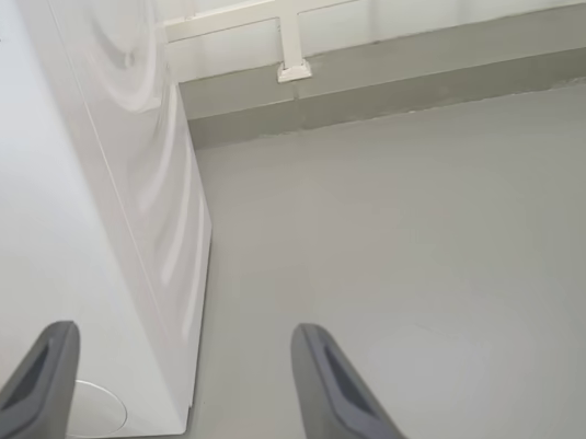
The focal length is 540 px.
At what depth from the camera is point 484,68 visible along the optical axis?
47.80 inches

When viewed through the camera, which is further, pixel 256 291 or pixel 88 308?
pixel 256 291

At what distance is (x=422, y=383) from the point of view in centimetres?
64.7

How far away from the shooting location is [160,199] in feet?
2.027

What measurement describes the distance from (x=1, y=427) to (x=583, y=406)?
654 mm

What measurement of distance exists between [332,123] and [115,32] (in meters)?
0.766

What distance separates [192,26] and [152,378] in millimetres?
971

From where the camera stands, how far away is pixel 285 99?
4.048 ft

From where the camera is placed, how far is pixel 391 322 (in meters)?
0.737

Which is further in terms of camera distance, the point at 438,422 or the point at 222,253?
the point at 222,253

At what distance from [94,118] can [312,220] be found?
0.568 m

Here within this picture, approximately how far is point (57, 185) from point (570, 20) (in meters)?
1.263

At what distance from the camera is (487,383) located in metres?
0.640

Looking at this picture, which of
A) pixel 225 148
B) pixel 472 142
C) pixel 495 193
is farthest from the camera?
pixel 225 148

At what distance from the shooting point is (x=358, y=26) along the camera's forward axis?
1.424 m

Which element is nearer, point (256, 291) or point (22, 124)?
point (22, 124)

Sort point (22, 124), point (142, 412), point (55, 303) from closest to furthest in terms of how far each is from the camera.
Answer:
point (22, 124), point (55, 303), point (142, 412)

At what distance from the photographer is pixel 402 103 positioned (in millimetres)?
1240

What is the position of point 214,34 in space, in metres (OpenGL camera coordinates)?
(-0.197, 0.446, -1.360)

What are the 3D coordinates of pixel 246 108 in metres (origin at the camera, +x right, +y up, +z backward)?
(-0.107, 0.242, -1.233)

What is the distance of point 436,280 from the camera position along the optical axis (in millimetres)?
795

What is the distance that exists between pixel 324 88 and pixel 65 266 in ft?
2.983

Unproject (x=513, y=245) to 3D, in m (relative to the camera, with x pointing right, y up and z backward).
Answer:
(0.302, -0.042, -0.840)
